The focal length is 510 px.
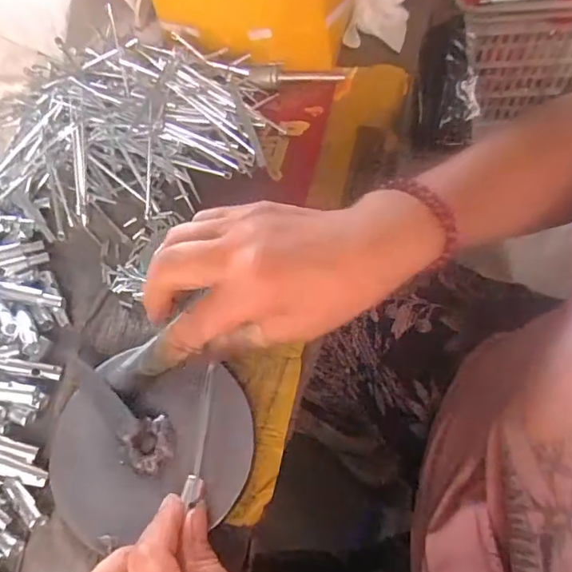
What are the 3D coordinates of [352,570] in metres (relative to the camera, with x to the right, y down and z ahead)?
(0.057, 0.247, 0.443)

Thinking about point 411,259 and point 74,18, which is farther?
point 74,18

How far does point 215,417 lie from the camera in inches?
12.43

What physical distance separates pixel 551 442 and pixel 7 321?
0.35 meters

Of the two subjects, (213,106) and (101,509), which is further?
(213,106)

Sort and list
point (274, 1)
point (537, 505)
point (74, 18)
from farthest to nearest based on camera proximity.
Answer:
point (74, 18) → point (274, 1) → point (537, 505)

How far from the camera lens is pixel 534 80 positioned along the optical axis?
1.07m

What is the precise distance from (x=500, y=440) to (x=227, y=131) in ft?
1.00

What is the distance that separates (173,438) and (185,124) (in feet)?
0.83

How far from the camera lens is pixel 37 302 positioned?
14.21 inches

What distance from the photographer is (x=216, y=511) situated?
0.29 meters

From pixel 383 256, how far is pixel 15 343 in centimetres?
25.6

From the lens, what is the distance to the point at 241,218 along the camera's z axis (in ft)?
0.97

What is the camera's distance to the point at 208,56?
0.44 metres

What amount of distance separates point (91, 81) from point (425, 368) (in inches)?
15.49

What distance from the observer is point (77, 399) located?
0.32 metres

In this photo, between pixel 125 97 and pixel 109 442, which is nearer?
pixel 109 442

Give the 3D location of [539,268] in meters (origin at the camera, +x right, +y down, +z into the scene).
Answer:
(0.272, -0.019, 0.568)

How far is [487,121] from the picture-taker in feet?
3.80

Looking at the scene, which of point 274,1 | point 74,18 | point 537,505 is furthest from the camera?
point 74,18

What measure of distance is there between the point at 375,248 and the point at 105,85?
0.28m

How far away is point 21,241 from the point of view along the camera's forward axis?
38.3 cm

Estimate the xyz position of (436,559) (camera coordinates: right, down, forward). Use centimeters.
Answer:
(10.7, 19.6, 36.9)
